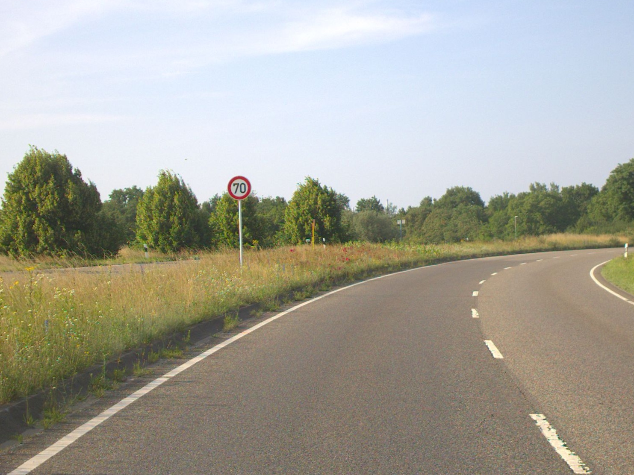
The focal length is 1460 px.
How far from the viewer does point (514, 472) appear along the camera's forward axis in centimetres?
961

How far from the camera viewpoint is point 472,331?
76.2 feet

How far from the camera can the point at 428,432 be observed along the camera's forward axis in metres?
11.5

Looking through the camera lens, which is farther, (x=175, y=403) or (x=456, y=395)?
(x=456, y=395)

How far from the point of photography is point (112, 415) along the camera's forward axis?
1232 cm

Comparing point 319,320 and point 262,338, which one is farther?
point 319,320

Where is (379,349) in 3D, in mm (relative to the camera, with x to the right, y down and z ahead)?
(834, 1489, 19560)

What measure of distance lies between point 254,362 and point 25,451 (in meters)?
7.38

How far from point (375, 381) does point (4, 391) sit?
16.5 feet

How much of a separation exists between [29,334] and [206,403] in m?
2.23

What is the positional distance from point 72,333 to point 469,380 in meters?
4.37

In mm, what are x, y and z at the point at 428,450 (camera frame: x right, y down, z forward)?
(809, 1536, 10640)

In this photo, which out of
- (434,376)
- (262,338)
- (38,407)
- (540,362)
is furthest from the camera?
(262,338)

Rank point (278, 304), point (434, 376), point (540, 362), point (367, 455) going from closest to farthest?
point (367, 455), point (434, 376), point (540, 362), point (278, 304)

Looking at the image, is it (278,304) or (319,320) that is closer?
(319,320)

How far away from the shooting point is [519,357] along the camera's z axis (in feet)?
61.0

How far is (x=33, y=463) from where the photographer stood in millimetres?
9759

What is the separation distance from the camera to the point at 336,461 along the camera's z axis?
10029 mm

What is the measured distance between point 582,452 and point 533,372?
6.10 meters

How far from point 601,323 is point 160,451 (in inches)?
634

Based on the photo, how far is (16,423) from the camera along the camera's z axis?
11.1 meters

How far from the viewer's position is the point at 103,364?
15006mm

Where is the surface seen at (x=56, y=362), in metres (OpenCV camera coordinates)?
(-2.38, 1.14, 13.40)
